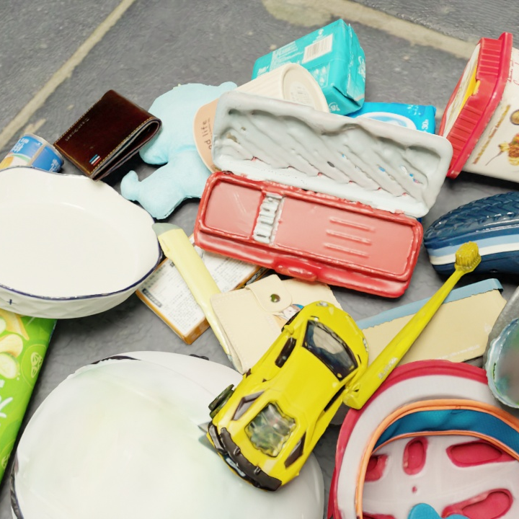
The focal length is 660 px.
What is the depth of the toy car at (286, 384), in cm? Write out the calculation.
Opposite edges: (359, 328), (228, 466)
Real size parallel to the image plane ≈ 13.1 cm
Apparent size = √((359 - 228)² + (466 - 328)²) = 190 px
Depth = focal length × real size / apparent size = 660 × 13.1 / 190 = 45.5 cm
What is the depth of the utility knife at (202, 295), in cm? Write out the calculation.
Opposite edges: (154, 223), (241, 367)
Real size parallel to the image plane ≈ 15.3 cm
Apparent size = √((241 - 154)² + (367 - 223)²) = 168 px
Depth = focal length × real size / apparent size = 660 × 15.3 / 168 = 60.1 cm
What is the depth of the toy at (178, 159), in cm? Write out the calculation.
Opposite edges: (202, 83), (151, 216)
Real size parallel to the image plane ≈ 15.1 cm
Apparent size = √((202 - 151)² + (216 - 83)²) = 142 px
Depth = focal length × real size / apparent size = 660 × 15.1 / 142 = 70.2 cm
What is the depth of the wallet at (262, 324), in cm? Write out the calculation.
Opposite edges: (232, 362), (332, 293)
Real size parallel to the image plane ≈ 10.9 cm
Apparent size = √((332 - 232)² + (362 - 293)²) = 121 px
Depth = focal length × real size / apparent size = 660 × 10.9 / 121 = 59.5 cm
